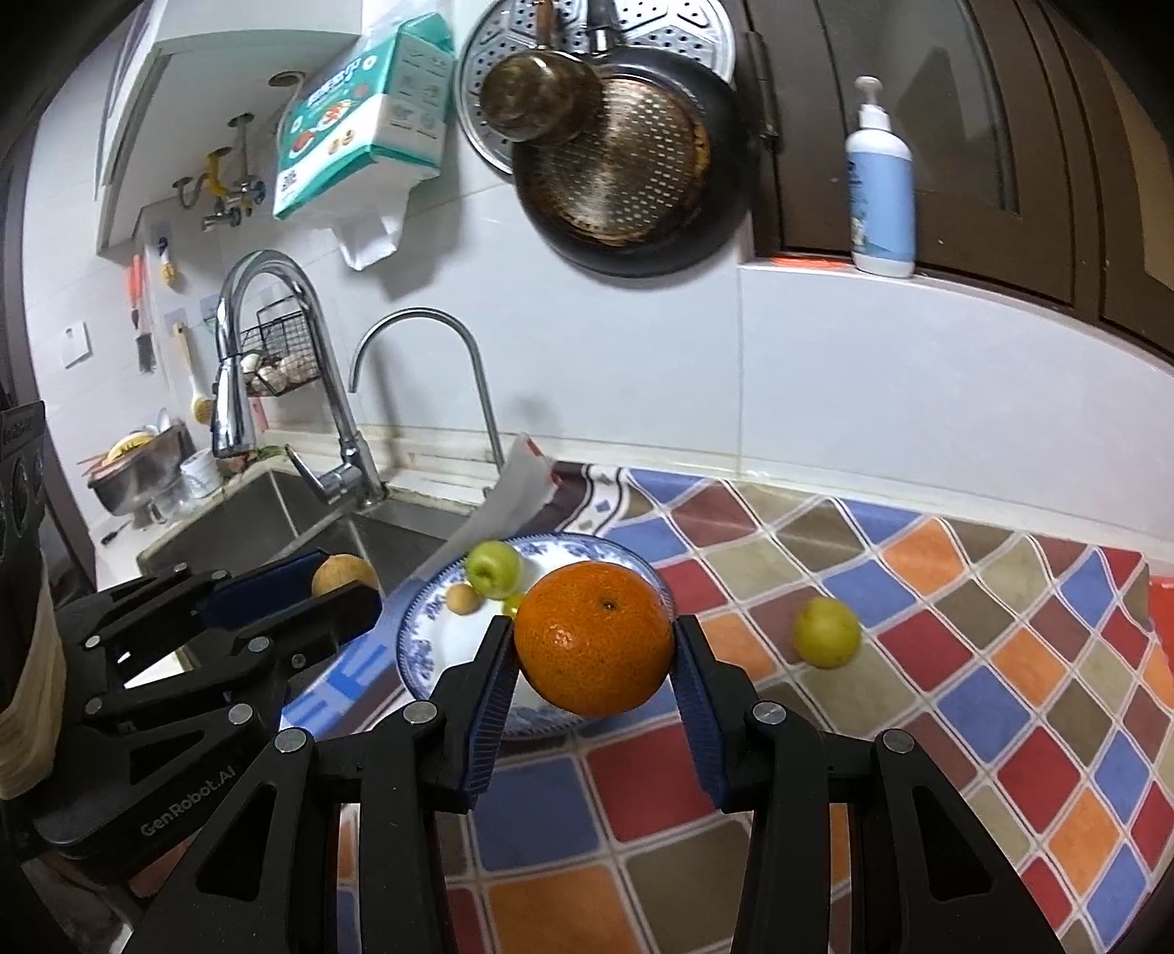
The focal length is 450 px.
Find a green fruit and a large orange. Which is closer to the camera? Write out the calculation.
Green fruit: pixel (825, 624), depth ≈ 26.6 cm
Large orange: pixel (593, 630), depth ≈ 10.4 cm
Compare the depths: 10.4 < 26.6
Closer to the camera: large orange
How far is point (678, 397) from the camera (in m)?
0.433
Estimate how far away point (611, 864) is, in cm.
18.8
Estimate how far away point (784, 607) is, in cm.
33.7
